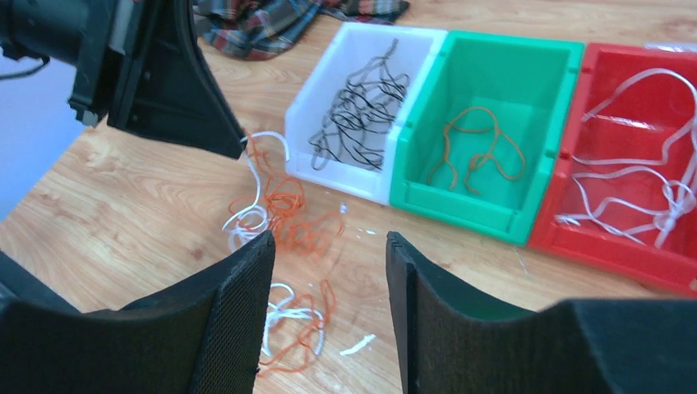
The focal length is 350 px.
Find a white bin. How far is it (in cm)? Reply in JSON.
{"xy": [362, 41], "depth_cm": 39.7}
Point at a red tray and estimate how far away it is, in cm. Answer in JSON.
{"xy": [652, 110], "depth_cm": 31.8}
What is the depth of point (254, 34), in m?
0.529
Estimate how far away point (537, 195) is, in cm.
26.6
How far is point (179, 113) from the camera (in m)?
0.233
